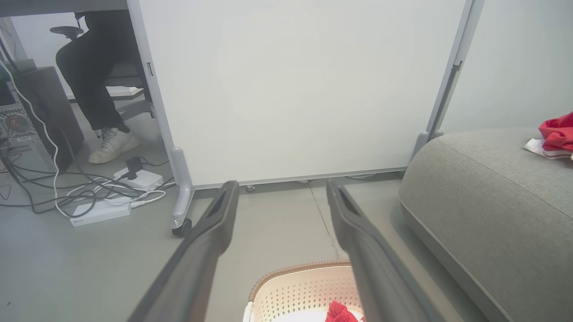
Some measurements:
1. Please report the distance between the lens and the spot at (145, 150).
1.360 meters
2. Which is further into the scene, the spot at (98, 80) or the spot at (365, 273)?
the spot at (98, 80)
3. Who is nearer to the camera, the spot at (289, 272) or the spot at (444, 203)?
the spot at (289, 272)
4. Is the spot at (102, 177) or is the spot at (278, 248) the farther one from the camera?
the spot at (102, 177)
